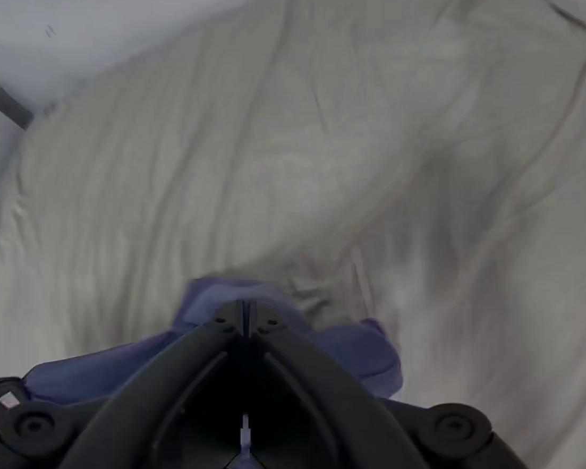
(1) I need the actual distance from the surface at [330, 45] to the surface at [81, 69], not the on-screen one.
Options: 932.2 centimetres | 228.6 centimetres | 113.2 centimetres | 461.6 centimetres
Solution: 113.2 centimetres
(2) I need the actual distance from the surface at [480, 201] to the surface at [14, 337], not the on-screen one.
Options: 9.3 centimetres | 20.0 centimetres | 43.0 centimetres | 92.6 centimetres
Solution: 92.6 centimetres
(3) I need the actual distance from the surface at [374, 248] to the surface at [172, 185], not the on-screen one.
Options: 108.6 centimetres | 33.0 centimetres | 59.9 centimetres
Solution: 33.0 centimetres
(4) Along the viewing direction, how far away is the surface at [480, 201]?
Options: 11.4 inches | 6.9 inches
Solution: 11.4 inches
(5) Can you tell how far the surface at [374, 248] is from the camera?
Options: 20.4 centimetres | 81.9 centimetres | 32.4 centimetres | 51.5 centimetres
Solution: 32.4 centimetres
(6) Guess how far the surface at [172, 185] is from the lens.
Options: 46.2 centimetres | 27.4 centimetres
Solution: 46.2 centimetres
